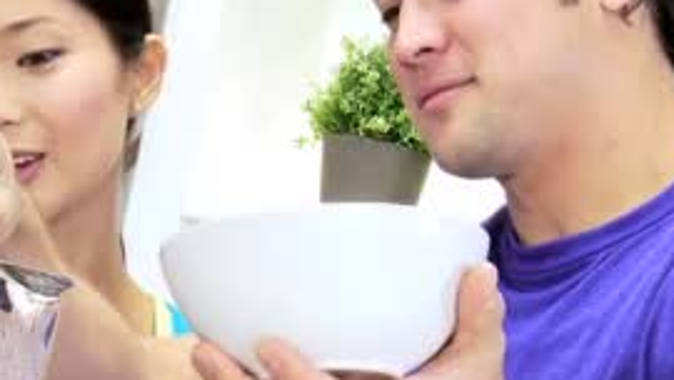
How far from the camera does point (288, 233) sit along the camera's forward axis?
0.75 m

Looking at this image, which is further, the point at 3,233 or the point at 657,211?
the point at 657,211

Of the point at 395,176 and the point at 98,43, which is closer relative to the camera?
the point at 98,43

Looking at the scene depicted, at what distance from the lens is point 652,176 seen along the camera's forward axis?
4.11ft

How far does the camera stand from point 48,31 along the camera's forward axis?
1594 mm

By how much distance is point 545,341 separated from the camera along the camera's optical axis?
3.83 feet

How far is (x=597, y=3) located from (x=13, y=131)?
0.47 meters

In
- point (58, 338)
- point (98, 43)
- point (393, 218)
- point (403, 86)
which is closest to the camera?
point (393, 218)

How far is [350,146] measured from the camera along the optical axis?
220 centimetres

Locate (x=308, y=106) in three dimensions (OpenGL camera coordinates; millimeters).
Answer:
(-33, 97, -2323)

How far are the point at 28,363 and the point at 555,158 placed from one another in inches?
23.4

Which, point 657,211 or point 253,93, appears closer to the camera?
point 657,211

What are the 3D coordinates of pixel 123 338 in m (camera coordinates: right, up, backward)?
(-0.12, -0.09, -1.15)

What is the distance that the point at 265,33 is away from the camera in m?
2.45

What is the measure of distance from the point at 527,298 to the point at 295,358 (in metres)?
0.49

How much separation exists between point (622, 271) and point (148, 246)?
1.20 metres

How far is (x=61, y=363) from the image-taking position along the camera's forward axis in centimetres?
110

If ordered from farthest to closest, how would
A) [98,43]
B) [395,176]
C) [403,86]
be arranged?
1. [395,176]
2. [98,43]
3. [403,86]

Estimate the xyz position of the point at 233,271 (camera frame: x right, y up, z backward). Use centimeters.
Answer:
(-4, -3, -77)

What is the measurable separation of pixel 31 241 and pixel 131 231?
1.37 m

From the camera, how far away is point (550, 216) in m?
1.26

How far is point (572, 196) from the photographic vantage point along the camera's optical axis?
1.25m
